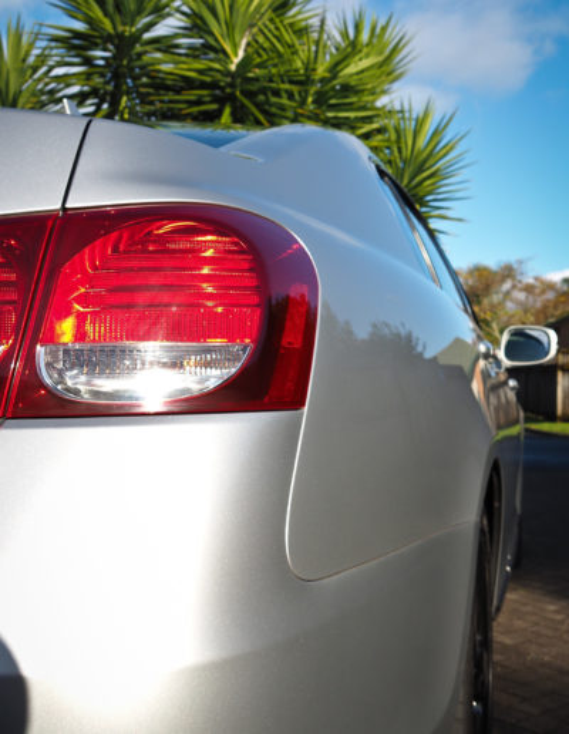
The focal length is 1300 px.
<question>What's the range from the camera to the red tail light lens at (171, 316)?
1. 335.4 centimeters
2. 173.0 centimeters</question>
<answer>2</answer>
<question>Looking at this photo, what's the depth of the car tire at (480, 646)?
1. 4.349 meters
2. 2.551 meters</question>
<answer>2</answer>
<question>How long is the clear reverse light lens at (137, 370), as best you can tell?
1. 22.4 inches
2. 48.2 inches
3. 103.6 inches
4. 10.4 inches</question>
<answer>4</answer>
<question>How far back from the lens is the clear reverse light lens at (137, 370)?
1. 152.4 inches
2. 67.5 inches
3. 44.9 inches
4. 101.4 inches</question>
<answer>2</answer>
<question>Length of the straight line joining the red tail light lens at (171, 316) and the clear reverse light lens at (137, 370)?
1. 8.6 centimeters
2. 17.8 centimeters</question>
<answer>1</answer>
